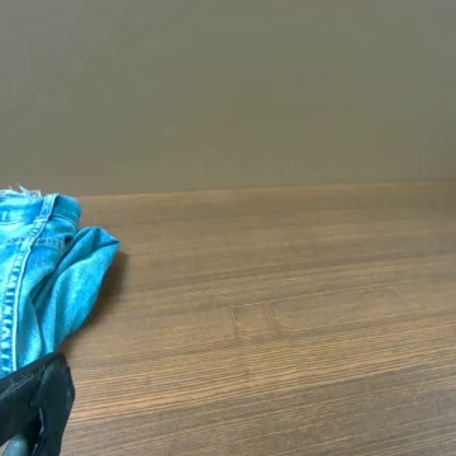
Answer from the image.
How far should the hand move laterally to line up with the waistband, in cm? Round it.
Answer:
Left by 27 centimeters.
How far does the hand need to go straight ahead to be even with the waistband, in cm? Round it.
Answer:
31 centimeters.
